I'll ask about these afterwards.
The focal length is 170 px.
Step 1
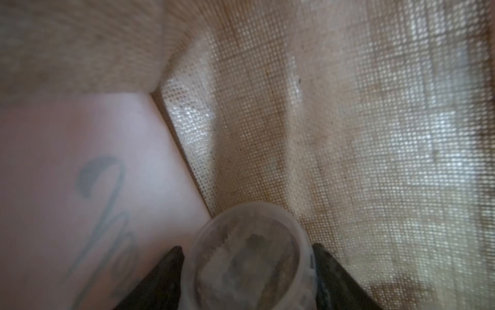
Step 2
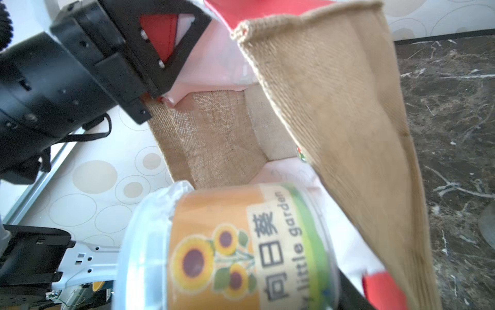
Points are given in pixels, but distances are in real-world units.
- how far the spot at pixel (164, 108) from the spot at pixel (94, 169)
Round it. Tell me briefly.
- About 51 cm, straight-line.
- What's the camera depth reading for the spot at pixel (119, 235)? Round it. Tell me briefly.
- I'd estimate 63 cm.
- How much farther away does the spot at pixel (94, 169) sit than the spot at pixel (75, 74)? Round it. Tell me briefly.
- Just about 41 cm.
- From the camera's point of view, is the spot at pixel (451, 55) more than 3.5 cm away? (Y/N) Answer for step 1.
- Y
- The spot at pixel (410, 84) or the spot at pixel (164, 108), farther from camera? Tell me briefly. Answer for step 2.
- The spot at pixel (410, 84), it's more distant.
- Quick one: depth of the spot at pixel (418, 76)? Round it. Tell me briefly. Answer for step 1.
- Estimated at 8 cm.
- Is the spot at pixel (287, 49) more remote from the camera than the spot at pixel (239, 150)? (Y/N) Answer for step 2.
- N
